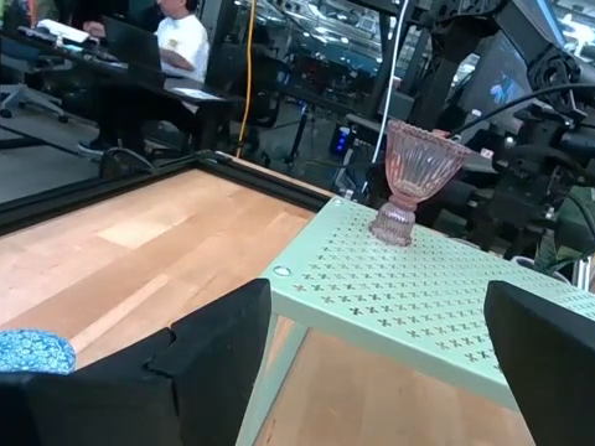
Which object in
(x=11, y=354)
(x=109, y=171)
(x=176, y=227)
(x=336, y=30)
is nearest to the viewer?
(x=11, y=354)

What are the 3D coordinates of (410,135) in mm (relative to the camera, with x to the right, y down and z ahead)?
(84, -65, 290)

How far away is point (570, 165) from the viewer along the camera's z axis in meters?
0.42

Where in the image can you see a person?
(181,36)

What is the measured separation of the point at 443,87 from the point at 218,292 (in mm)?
485

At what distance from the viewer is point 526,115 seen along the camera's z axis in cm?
48.4

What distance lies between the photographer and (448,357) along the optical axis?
0.631ft

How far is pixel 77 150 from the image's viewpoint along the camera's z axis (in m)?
3.07

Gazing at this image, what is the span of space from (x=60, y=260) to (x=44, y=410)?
0.42m

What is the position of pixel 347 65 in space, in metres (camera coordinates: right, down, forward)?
(0.368, -1.141, 2.880)

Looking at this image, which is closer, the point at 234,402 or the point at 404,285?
the point at 234,402

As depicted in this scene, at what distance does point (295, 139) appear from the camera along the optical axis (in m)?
3.07

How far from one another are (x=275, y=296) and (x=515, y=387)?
0.437ft

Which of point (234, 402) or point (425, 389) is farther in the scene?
point (425, 389)

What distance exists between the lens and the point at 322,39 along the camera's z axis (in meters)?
2.89

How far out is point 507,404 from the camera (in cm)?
18.5

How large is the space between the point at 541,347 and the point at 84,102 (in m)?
3.88

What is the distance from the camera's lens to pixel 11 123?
3.20 meters
